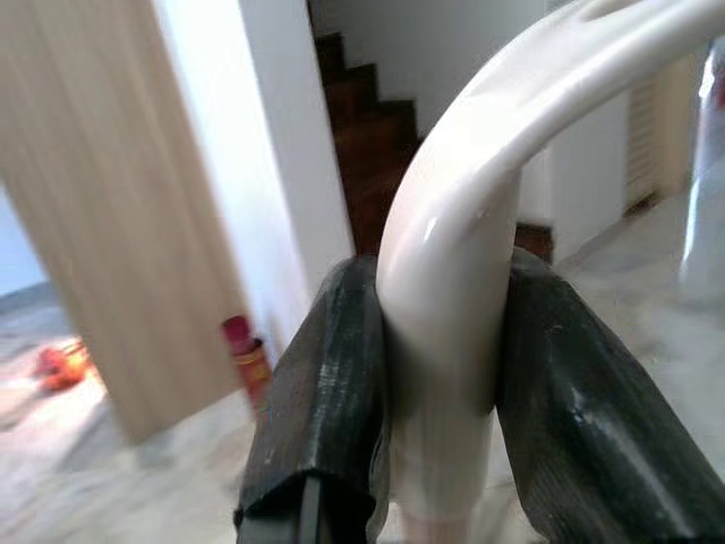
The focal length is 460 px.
Point to a white grip, then give the depth in meters. 476,251, 0.064 m
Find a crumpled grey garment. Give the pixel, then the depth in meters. Not in the image.
